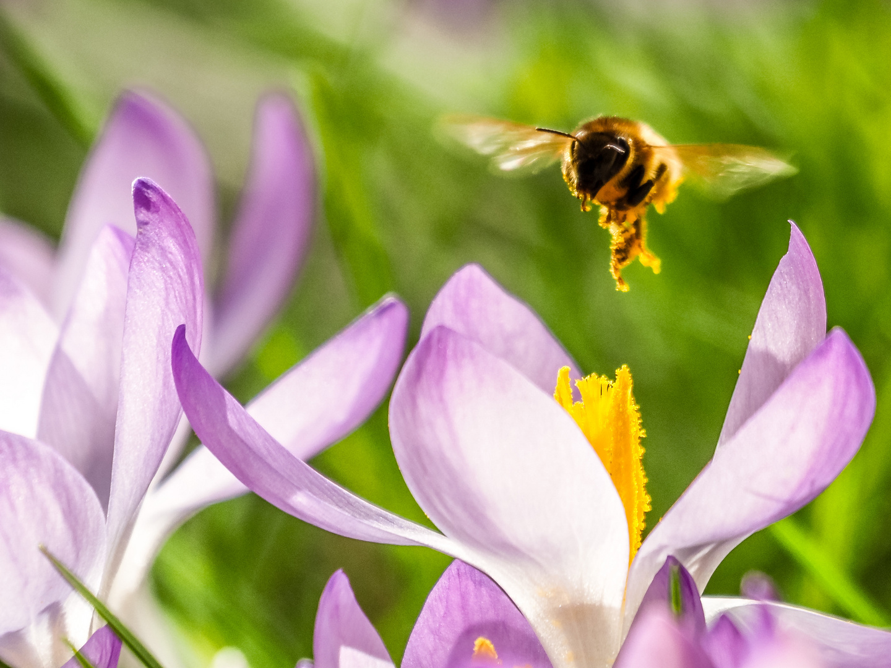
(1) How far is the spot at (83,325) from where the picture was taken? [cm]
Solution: 7.3
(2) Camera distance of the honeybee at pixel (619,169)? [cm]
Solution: 9.2
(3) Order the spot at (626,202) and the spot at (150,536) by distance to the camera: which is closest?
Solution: spot at (150,536)
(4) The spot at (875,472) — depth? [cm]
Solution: 10.4
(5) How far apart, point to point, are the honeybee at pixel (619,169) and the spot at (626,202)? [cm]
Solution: 0.2
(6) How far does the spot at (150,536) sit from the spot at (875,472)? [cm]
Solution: 5.6
